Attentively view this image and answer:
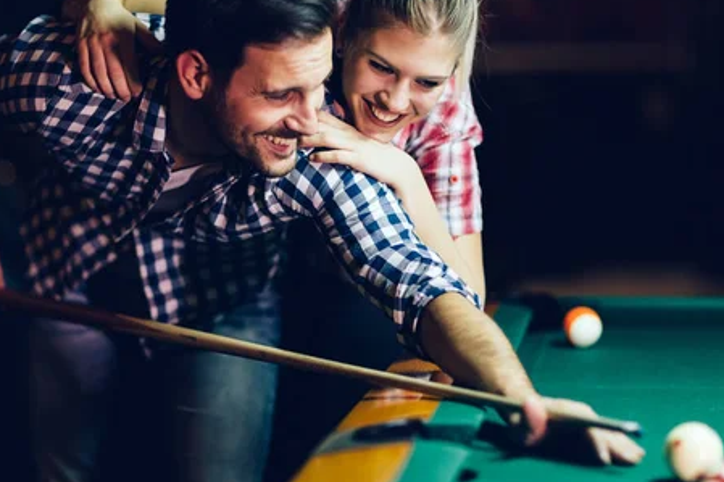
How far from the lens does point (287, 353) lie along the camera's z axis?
209cm

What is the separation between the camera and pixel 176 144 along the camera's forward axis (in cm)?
233

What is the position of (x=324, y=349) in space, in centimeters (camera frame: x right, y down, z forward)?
(-8, 24, 290)

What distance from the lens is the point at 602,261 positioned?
264 inches

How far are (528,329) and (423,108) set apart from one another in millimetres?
537

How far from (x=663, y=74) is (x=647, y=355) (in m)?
5.42

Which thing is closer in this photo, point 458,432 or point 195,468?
point 458,432

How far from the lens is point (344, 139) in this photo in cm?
223

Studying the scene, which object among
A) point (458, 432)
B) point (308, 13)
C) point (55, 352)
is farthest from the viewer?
point (55, 352)

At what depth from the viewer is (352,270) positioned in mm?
2158

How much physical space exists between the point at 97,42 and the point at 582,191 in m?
5.38

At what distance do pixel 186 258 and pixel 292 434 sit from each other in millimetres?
783

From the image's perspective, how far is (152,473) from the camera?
3.08 metres

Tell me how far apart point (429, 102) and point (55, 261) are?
2.59 ft

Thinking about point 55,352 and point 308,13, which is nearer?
point 308,13

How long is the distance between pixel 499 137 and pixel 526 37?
3.15 ft

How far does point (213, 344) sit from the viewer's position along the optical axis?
85.8 inches

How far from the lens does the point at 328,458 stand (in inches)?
63.4

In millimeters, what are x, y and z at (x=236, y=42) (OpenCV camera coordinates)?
(-206, -325, 2142)

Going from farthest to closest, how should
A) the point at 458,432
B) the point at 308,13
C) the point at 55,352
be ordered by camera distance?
the point at 55,352 → the point at 308,13 → the point at 458,432

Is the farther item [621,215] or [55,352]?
[621,215]

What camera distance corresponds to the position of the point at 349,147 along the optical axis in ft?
7.28

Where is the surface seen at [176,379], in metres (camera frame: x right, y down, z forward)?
(-0.34, 0.26, 2.40)
